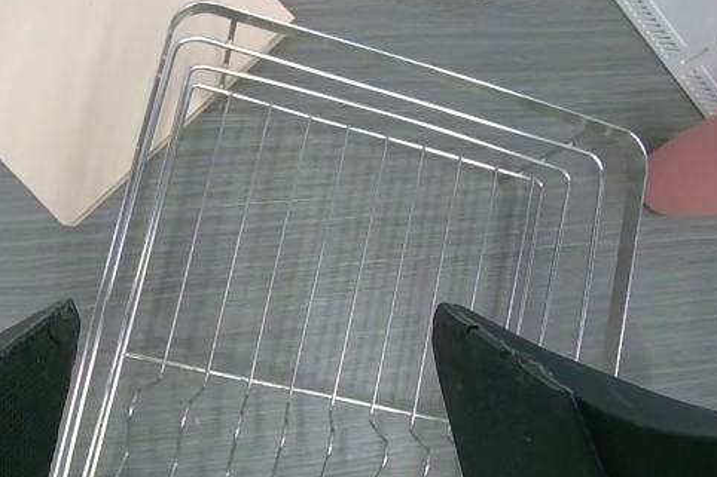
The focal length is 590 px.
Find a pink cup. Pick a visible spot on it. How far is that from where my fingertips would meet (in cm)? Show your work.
Where the fingertips would meet: at (262, 318), depth ≈ 14.9 cm
Pink cup: at (698, 177), depth ≈ 40.9 cm
Ahead = object depth − fingertip depth = 40.9 − 14.9 = 26.0 cm
Right of the fingertips ≈ 30.3 cm
Down from the fingertips ≈ -6.7 cm
Total distance = √(ahead² + right² + down²) = √(26.0² + 30.3² + (-6.7)²) = 40.5 cm
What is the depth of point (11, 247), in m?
0.419
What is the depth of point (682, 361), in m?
0.463
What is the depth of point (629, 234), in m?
0.359
